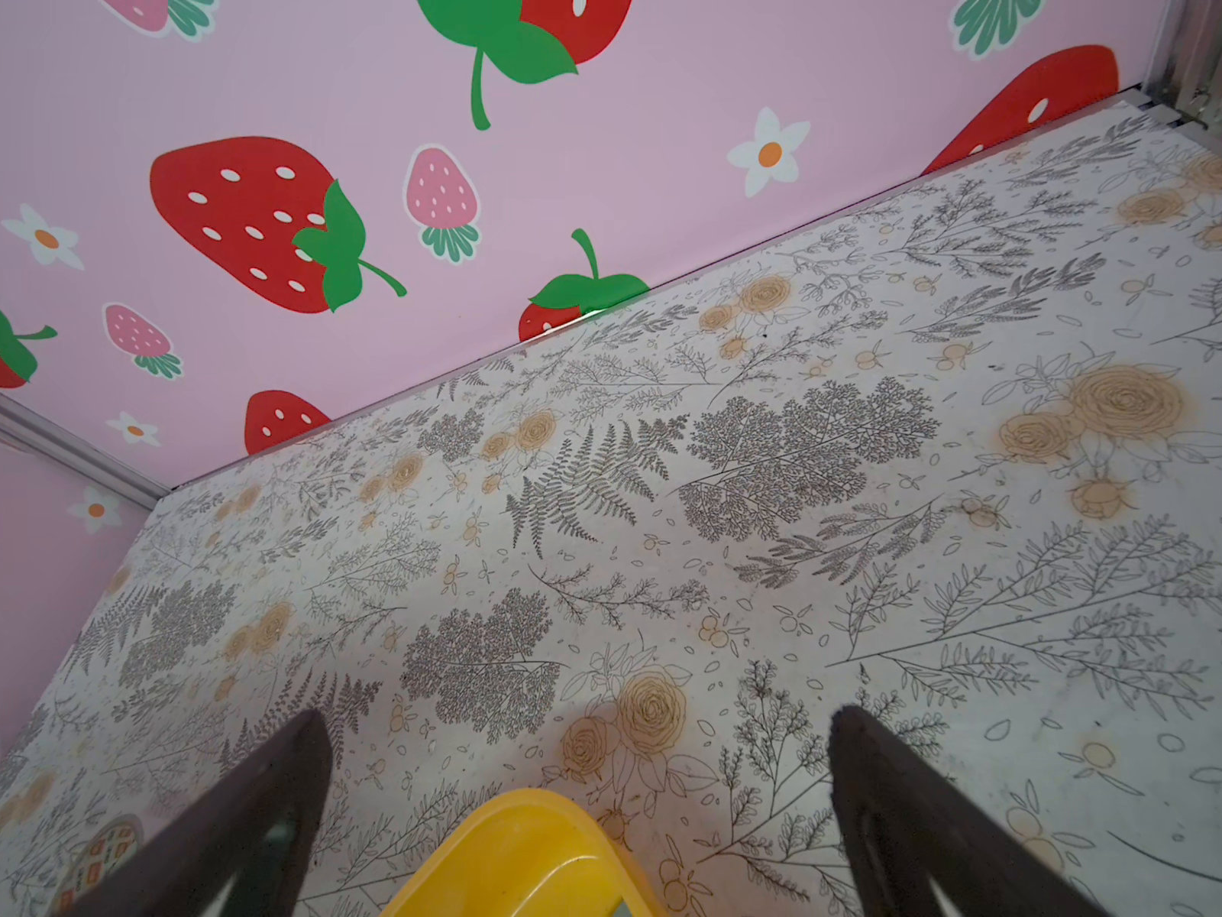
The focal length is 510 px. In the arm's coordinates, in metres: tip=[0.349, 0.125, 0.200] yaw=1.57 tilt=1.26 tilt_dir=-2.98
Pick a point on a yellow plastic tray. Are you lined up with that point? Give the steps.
Yellow plastic tray: at (525, 861)
Going straight down, the gripper lands at: (773, 861)
Error right in the picture ≈ -0.111 m
Error up in the picture ≈ 0.004 m
Picture right, in the arm's axes = (cos(yaw), sin(yaw)) = (cos(1.57), sin(1.57)) = (0.001, 1.000)
Picture up, in the arm's axes = (-sin(yaw), cos(yaw)) = (-1.000, 0.001)
Move = error right × picture right + error up × picture up = -0.111 × (0.001, 1.000) + 0.004 × (-1.000, 0.001) = (-0.004, -0.111) m
New position = tip + move = (0.349, 0.125) + (-0.004, -0.111) = (0.345, 0.014) m
Length of the move = √((-0.004)² + (-0.111)²) = 0.111 m
Lined up (within 0.02 m)? 0.111 ≥ 0.02, so no
